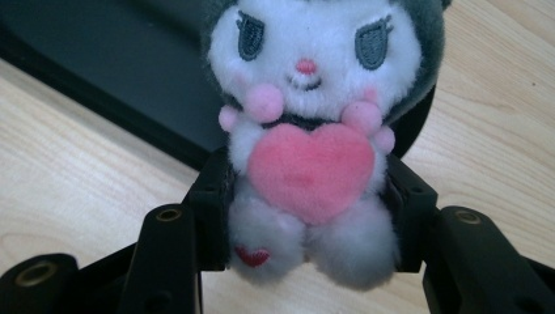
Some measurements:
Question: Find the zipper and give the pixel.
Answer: I don't see the zipper anywhere in the frame.

